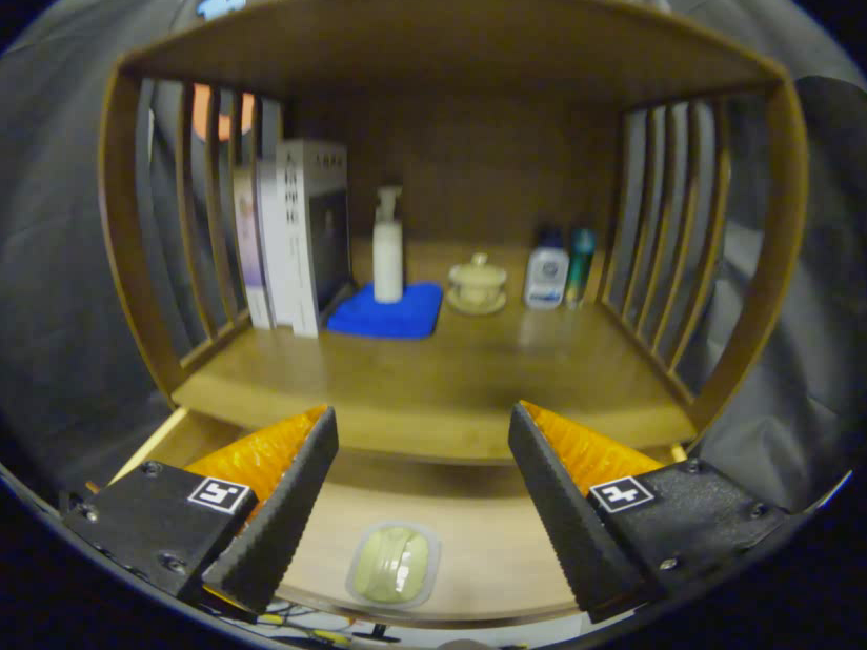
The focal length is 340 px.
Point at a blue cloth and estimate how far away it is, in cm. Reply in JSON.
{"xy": [399, 320], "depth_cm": 45.9}
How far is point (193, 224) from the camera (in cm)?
31.3
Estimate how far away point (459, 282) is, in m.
0.496
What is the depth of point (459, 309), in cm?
51.7
